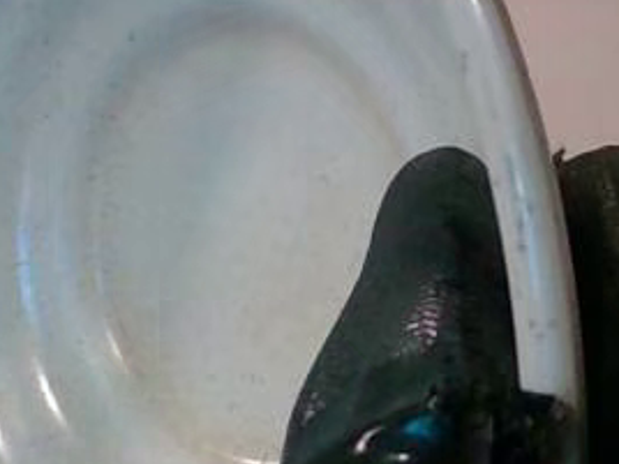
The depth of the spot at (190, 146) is 5.5 in.
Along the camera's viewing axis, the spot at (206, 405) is 5.8 in out.
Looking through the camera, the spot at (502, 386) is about 2.4 in away.
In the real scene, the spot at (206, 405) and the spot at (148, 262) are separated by 0.9 in, point to point.
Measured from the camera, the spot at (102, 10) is 5.5 in away.
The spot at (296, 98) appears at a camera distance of 4.9 in.
